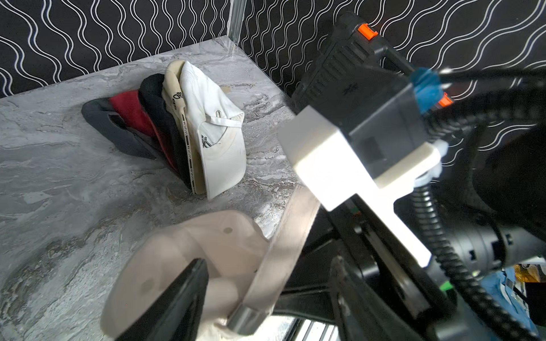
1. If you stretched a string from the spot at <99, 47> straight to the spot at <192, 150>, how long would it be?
0.396 m
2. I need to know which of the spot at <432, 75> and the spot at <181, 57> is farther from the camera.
the spot at <181, 57>
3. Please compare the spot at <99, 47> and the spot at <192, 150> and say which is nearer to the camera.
the spot at <192, 150>
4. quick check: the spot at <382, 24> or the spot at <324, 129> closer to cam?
the spot at <324, 129>
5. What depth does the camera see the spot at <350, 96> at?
0.076 m
